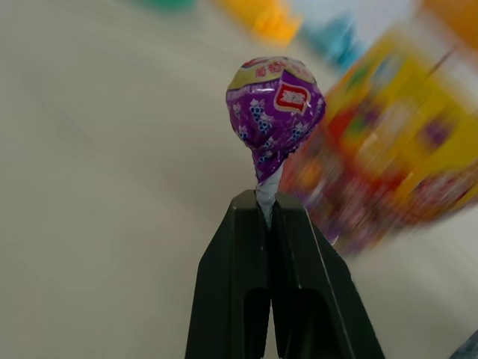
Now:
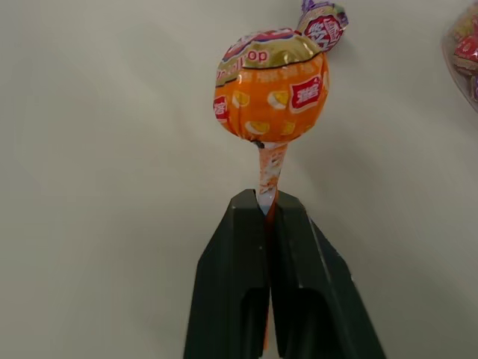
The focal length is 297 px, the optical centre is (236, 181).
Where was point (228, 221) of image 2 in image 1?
on the gripper
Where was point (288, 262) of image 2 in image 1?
on the gripper
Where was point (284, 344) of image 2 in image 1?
on the gripper
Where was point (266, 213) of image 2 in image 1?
on the gripper
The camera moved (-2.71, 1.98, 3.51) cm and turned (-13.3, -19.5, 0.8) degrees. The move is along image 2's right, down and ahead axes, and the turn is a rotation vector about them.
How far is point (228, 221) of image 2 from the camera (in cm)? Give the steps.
Match in image 1: it moves with the camera, so can't triangulate
Estimated depth ≈ 7.5 cm
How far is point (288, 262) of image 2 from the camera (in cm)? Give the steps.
Match in image 1: it moves with the camera, so can't triangulate
Estimated depth ≈ 6.3 cm
